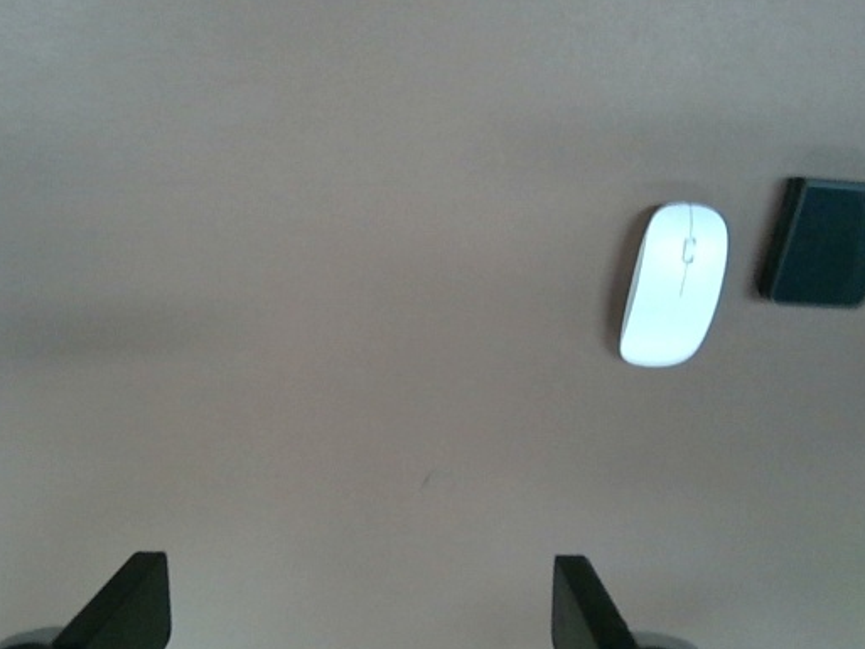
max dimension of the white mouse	110 mm
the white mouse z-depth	414 mm
